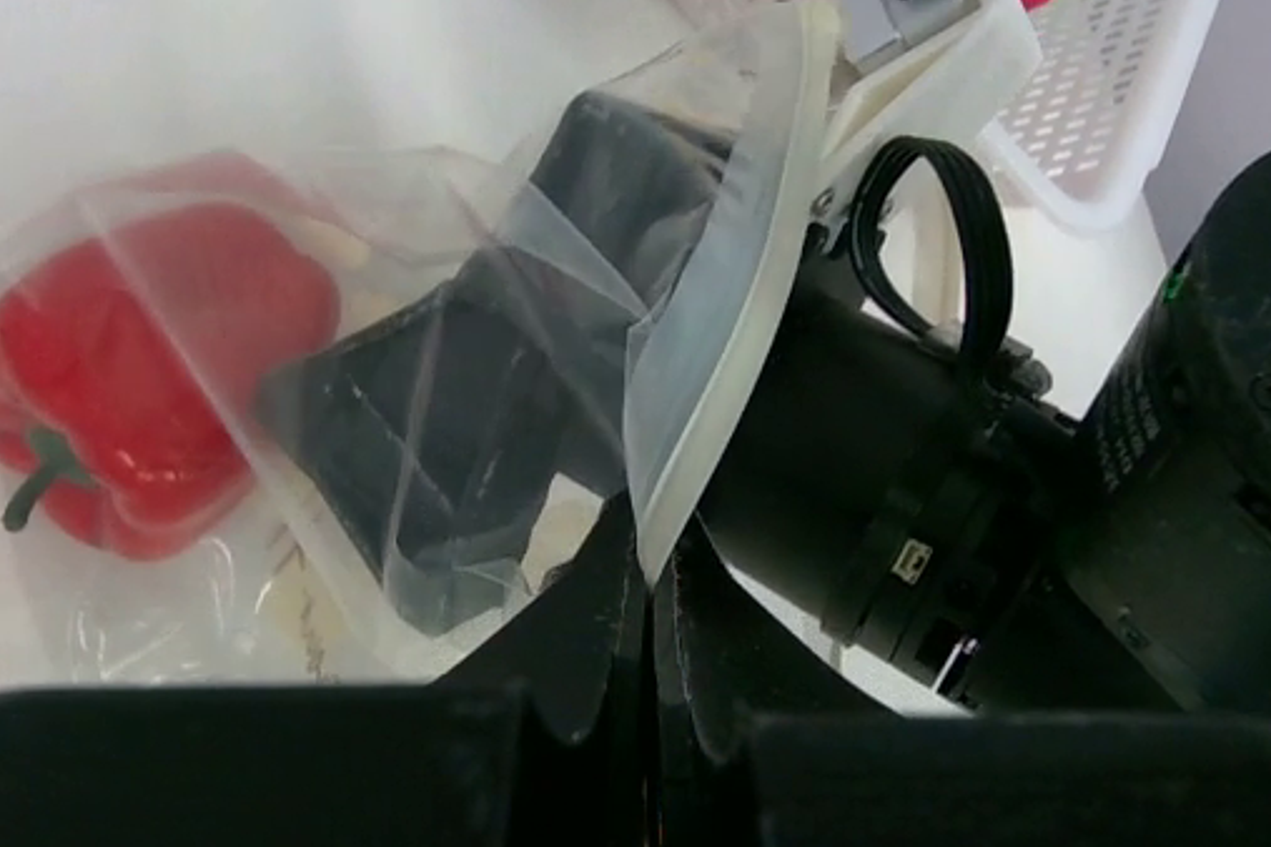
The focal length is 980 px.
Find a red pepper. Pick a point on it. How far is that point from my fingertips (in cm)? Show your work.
Where the fingertips would meet: at (650, 521), depth: about 14.9 cm
Red pepper: at (83, 394), depth: about 25.3 cm
Forward = object depth - fingertip depth = 25.3 - 14.9 = 10.4 cm
Right of the fingertips: about -14.7 cm
Down from the fingertips: about -1.9 cm
Total distance = sqrt(forward^2 + right^2 + down^2) = sqrt(10.4^2 + (-14.7)^2 + (-1.9)^2) = 18.1 cm
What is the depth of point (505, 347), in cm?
17.7
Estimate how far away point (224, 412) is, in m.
0.266
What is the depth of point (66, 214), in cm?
27.8
